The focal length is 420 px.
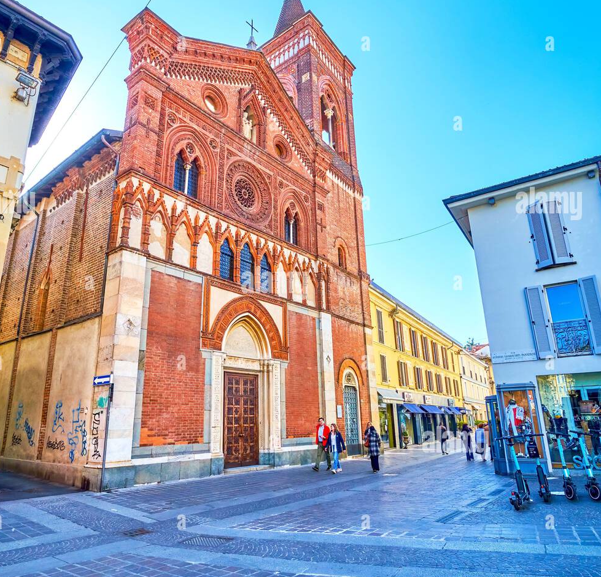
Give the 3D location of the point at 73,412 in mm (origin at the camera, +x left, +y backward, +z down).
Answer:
(6612, -11605, 3607)

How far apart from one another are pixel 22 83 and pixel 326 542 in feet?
36.9

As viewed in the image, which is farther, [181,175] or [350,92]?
[350,92]

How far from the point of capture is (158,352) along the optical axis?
1214 centimetres

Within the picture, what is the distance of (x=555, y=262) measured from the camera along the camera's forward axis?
13331 mm

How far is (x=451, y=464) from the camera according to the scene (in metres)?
15.9

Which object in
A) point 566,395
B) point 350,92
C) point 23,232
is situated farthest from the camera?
point 350,92

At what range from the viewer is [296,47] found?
26.9 m

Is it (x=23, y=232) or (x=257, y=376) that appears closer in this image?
(x=257, y=376)

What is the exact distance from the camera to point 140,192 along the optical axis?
13.0 meters

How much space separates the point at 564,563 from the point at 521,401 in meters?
8.79

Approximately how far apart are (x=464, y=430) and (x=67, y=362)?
17.7m

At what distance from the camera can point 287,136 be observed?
2115 centimetres

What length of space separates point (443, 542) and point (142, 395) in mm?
8756

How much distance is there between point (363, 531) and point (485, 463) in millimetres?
12475

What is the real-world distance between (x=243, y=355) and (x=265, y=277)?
3.54m

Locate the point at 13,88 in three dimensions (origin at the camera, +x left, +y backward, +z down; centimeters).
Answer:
(653, -941, -454)

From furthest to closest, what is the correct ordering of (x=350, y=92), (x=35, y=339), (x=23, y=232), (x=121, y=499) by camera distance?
(x=350, y=92), (x=23, y=232), (x=35, y=339), (x=121, y=499)

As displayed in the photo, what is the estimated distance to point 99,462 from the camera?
10.2 m

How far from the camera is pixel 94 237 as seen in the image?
13.5m

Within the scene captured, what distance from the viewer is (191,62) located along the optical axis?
1645cm

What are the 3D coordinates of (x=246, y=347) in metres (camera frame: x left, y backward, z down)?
(2.07, -15.62, 2.26)

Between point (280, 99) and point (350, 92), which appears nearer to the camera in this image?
point (280, 99)
